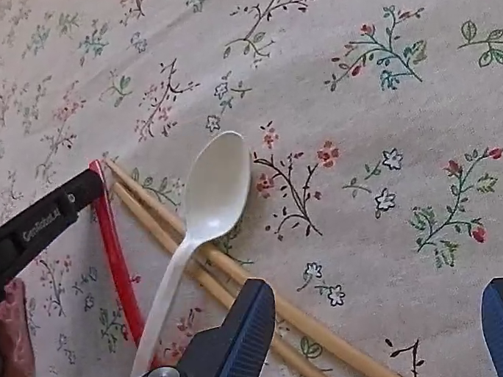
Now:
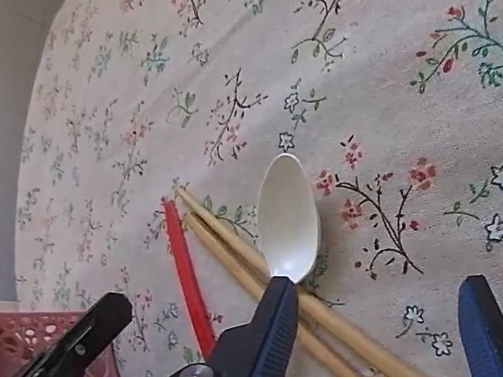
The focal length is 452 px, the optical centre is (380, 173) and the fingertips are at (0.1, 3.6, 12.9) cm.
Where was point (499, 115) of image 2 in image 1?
[393, 112]
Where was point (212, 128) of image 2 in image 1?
[144, 109]
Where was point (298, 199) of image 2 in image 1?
[230, 175]
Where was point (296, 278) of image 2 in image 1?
[214, 238]
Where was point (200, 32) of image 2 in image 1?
[141, 23]
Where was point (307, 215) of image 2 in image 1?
[237, 189]
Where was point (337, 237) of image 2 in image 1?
[252, 205]
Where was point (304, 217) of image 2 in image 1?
[233, 191]
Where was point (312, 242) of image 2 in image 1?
[235, 211]
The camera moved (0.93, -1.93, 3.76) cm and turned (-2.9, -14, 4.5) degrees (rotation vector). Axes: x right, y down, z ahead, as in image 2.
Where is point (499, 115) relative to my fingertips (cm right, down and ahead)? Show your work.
Match in image 1: (393, 112)
Lens distortion: small
With the camera's turn undone = (393, 112) rotated by (2.9, 14, -4.5) degrees = (501, 80)
Disparity in y = 80 − 115 = -35 px
Pixels from centre = 80 − 173 = -93 px
Depth = (focal length × move down − pixels from centre × move ahead) ÷ disparity = (452 × (-1.93) − (-93) × 3.76) ÷ (-35) = (-872.36 − (-349.68)) ÷ (-35) = -522.68 ÷ (-35) = 14.9 cm
Right of the camera = (x − centre x) × depth ÷ focal length = (499 − 380) × 14.9 ÷ 452 = 3.9 cm
Down from the camera = (y − centre y) × depth ÷ focal length = (115 − 173) × 14.9 ÷ 452 = -1.9 cm
From the fingertips = (right, down, depth) − fingertips = (3.9, -1.9, 14.9) − (0.1, 3.6, 12.9) = (3.8, -5.5, 2.0) cm
Is that point where the fingertips would close? no
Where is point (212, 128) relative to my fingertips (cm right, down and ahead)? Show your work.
Match in image 1: (144, 109)
Lens distortion: too large to triangulate
Depth ≈ 24.1 cm
Right of the camera ≈ -9.5 cm
Down from the camera ≈ -2.5 cm
From the fingertips = (right, down, depth) − fingertips = (-9.5, -2.5, 24.1) − (0.1, 3.6, 12.9) = (-9.6, -6.1, 11.2) cm
Is that point where the fingertips would close? no
